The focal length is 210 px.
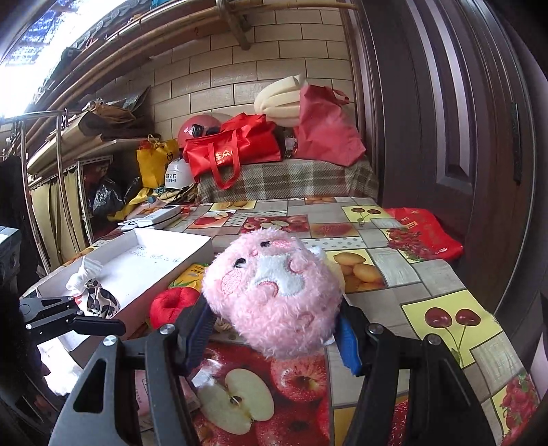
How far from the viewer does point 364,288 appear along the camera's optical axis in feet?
0.86

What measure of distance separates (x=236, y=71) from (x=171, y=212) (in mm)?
922

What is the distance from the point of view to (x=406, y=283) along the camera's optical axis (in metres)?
0.25

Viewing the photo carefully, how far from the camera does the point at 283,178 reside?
0.80 m

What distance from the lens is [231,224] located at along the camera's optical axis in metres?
0.53

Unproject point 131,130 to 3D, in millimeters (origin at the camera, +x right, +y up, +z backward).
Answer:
(-762, 554, -866)

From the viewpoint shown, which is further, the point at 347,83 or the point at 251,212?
the point at 347,83

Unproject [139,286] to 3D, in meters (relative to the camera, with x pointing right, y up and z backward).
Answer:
(-0.216, -0.089, -0.288)

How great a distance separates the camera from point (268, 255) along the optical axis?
0.10 meters

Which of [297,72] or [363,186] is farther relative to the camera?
[297,72]

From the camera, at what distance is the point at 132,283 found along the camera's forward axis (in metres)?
0.30

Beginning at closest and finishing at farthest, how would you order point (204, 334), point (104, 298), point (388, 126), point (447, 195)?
point (204, 334), point (104, 298), point (447, 195), point (388, 126)

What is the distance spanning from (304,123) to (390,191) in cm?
42.3

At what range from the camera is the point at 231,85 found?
97.1 cm

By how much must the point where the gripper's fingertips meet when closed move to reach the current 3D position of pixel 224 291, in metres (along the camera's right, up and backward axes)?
(-0.022, 0.010, 0.038)

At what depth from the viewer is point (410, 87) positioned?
55.5cm

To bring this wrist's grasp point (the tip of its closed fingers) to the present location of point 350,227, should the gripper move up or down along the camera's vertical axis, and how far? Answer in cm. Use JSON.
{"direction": "up", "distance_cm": 4.7}

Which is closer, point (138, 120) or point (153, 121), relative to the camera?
point (138, 120)

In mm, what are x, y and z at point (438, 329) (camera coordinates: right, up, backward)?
(190, -110, -165)

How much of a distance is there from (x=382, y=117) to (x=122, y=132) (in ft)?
3.93

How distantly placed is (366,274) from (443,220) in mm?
543

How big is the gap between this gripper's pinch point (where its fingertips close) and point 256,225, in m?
0.39

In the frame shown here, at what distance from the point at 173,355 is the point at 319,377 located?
0.14 meters

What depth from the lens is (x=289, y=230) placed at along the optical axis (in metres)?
0.47

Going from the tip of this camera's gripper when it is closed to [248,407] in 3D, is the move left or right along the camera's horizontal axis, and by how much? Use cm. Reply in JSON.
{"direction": "left", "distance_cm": 2.0}

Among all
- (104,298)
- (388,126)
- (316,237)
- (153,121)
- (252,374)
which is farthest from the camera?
(153,121)

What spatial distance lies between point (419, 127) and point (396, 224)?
51.8 centimetres
